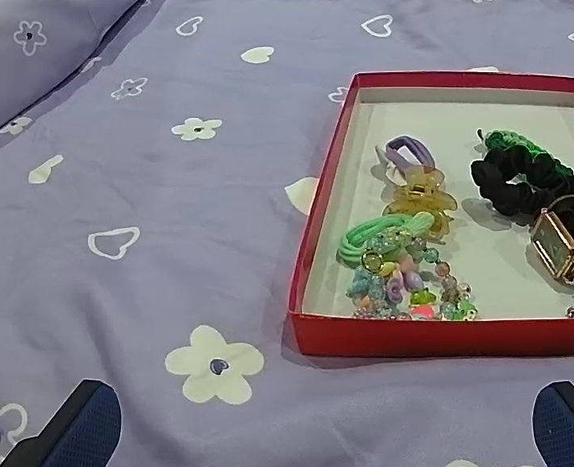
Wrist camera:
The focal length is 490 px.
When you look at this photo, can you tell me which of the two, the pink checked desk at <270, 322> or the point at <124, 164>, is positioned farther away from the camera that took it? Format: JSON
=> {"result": null}
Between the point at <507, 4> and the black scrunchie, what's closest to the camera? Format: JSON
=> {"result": "black scrunchie"}
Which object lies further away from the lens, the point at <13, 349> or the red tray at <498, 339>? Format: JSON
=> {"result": "point at <13, 349>"}
